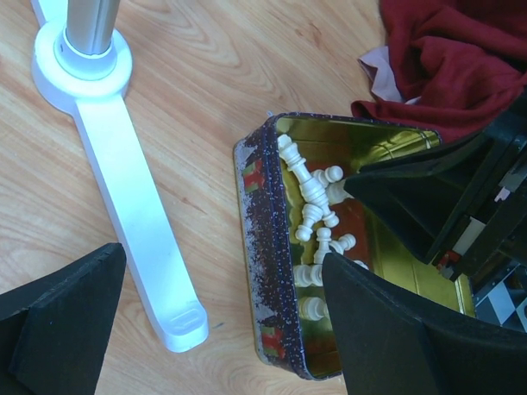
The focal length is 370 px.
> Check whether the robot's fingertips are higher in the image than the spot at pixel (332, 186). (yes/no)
No.
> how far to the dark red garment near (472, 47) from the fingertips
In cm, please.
32
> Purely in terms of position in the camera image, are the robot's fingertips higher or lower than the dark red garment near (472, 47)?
Lower.
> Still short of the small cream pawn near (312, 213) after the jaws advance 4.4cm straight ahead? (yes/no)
Yes.
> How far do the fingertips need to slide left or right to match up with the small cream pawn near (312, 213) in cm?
7 right
